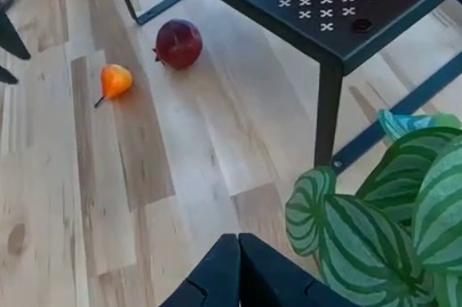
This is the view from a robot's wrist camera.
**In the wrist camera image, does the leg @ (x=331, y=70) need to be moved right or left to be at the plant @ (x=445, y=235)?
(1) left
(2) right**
2

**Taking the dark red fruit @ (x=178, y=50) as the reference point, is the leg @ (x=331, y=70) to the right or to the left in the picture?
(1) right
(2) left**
1

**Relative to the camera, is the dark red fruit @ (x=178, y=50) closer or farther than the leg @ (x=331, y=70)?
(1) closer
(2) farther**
2

